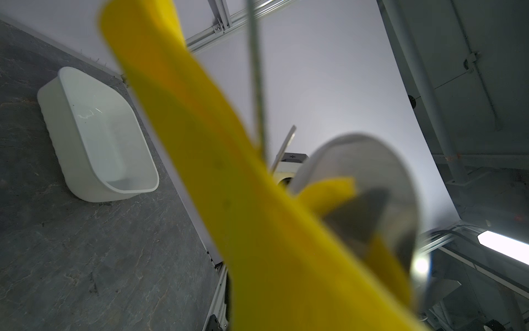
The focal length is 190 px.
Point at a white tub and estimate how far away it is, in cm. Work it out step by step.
Pixel: (100, 145)
Endpoints: (54, 148), (136, 119)
Span in pixels = sqrt((136 - 54)**2 + (148 - 119)**2) = 87 px
Actual span ~ 17.1 cm
Depth = focal length * actual span / span in pixels = 190 * 17.1 / 87 = 37.3 cm
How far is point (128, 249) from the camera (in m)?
0.366
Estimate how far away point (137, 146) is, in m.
0.452
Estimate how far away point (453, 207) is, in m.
0.737
